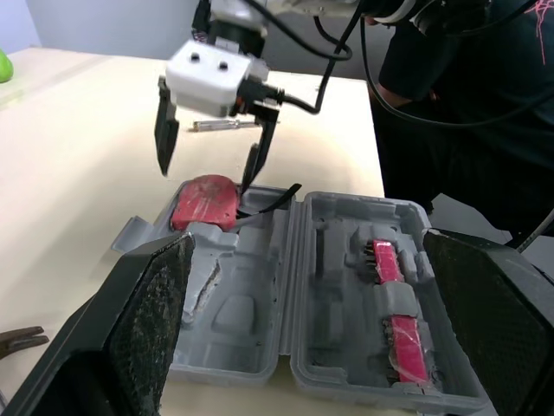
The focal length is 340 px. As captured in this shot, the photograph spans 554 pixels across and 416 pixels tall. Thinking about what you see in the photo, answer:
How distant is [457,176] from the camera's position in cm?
84.4

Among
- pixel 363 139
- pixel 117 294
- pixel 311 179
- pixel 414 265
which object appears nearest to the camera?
pixel 117 294

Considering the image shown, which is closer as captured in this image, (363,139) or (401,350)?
(401,350)

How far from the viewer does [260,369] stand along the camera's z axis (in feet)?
0.684

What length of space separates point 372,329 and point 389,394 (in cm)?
4.8

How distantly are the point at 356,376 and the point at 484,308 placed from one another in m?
0.158

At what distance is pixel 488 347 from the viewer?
0.236ft

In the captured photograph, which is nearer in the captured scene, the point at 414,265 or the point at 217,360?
the point at 217,360

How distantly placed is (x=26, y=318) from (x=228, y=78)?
230 millimetres

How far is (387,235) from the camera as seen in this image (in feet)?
0.998

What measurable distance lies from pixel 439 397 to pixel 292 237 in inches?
6.02

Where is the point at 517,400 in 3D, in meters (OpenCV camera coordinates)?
(0.044, 0.036, 0.064)

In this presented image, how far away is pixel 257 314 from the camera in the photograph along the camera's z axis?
24.4 centimetres

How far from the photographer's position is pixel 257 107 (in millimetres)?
275

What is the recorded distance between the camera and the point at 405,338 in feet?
0.718

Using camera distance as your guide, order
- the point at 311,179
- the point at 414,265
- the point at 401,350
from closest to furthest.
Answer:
the point at 401,350 → the point at 414,265 → the point at 311,179

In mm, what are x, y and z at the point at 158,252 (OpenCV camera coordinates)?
(-27, 10, 77)

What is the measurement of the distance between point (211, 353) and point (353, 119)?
0.450 metres

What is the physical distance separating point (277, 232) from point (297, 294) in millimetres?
69

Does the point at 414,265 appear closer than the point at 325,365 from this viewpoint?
No

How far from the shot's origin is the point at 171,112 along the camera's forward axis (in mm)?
288

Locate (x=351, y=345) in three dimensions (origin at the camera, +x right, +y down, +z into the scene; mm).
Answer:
(47, 91, 227)

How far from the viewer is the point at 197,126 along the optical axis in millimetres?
512
